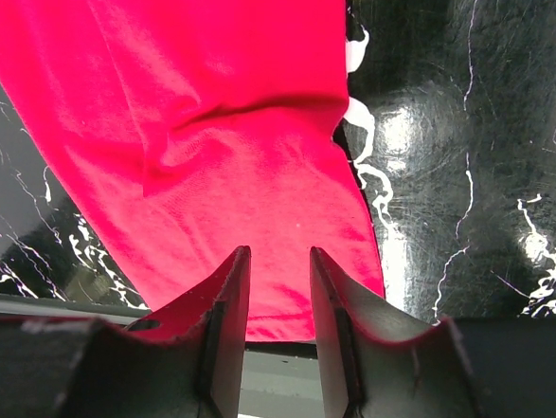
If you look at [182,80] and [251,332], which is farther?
[251,332]

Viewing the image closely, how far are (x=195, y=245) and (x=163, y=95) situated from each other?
0.346ft

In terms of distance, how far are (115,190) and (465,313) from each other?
0.246 meters

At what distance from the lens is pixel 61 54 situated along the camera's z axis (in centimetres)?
19.5

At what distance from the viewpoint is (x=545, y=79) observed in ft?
0.503

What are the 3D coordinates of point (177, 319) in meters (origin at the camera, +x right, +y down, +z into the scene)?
(-0.021, 0.024, 0.080)

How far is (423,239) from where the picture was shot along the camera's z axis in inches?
8.50

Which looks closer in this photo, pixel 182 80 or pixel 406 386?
pixel 406 386

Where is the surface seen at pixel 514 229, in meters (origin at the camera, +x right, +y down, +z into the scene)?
(0.129, 0.011, 0.198)

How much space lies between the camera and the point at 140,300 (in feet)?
1.071

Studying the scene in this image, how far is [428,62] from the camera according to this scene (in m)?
0.160

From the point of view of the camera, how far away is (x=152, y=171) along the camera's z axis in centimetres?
21.7

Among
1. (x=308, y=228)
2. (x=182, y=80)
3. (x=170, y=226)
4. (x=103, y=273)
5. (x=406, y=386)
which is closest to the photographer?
(x=406, y=386)

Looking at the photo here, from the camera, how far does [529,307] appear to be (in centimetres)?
22.7

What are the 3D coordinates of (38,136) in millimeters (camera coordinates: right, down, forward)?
(-148, -45, 229)

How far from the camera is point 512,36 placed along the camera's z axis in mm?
147

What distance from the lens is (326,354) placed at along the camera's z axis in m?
0.101

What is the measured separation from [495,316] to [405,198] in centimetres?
11.0

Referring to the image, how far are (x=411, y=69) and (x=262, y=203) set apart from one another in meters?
0.107

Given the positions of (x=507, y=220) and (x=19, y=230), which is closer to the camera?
(x=507, y=220)

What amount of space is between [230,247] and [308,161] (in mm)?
87

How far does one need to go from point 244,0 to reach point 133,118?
0.090 m

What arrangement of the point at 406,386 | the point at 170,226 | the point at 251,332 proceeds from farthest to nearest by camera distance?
the point at 251,332 > the point at 170,226 > the point at 406,386
